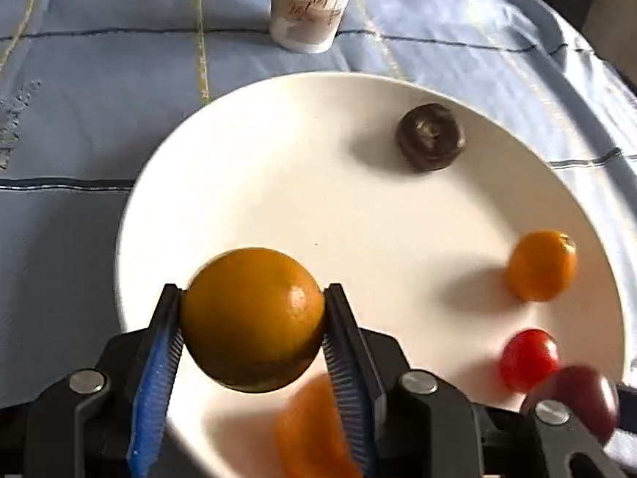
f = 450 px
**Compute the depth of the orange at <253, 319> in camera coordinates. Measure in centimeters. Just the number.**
9.9

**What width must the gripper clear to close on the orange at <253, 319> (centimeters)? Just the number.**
3.5

